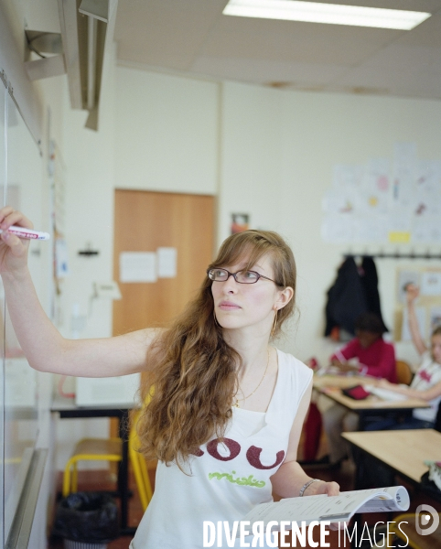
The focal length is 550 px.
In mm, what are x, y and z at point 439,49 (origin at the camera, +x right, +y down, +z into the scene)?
(1430, -1466, 3562)

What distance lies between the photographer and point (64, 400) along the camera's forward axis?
3.24 m

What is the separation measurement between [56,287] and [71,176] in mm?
1211

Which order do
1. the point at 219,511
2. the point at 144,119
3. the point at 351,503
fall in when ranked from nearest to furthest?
the point at 351,503 → the point at 219,511 → the point at 144,119

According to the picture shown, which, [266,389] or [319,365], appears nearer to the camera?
[266,389]

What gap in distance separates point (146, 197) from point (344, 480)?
2.64 m

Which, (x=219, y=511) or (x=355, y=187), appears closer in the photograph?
(x=219, y=511)

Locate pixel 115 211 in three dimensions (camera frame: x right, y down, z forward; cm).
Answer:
(-84, -50, 439)

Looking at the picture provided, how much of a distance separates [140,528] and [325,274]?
374 centimetres

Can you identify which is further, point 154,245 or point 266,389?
point 154,245

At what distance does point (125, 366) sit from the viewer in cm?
132

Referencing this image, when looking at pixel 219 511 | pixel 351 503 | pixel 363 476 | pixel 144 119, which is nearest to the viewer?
pixel 351 503

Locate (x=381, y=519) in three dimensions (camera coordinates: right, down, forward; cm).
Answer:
(88, 134, 299)

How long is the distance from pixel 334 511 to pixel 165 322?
2.28 feet

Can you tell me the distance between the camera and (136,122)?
434 cm

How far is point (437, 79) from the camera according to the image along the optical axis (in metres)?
4.16

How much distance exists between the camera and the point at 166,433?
4.53ft

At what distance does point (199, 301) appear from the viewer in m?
1.53

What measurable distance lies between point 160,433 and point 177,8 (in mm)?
2394

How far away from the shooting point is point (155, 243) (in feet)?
14.9

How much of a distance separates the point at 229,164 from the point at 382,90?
1.49 meters

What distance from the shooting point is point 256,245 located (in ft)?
4.66

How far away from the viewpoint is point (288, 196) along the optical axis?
4.84m
